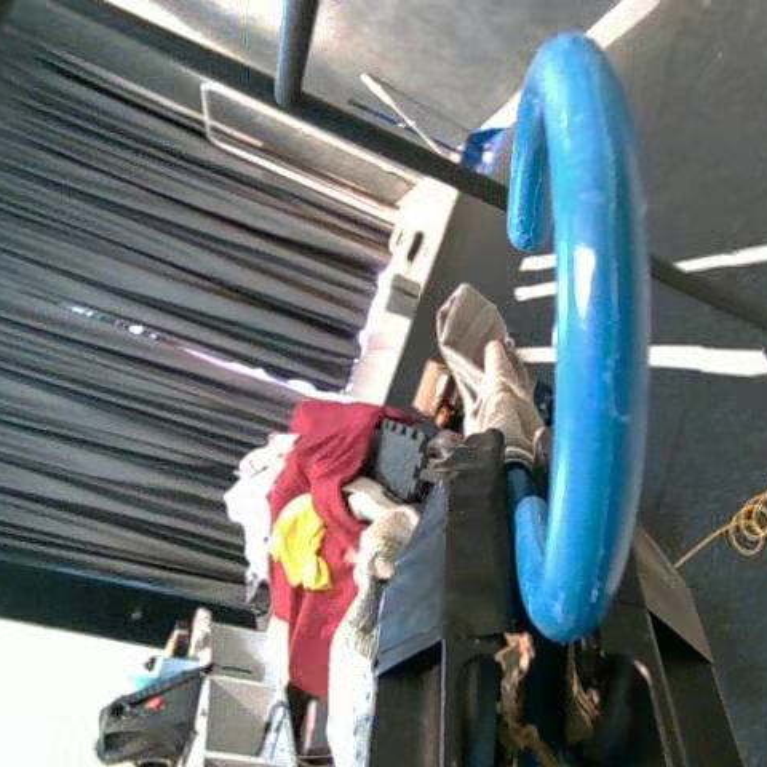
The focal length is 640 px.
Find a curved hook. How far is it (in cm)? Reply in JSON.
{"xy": [574, 158], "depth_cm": 5.4}
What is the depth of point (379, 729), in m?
0.06
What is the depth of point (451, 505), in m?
0.08
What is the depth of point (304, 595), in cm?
128.2
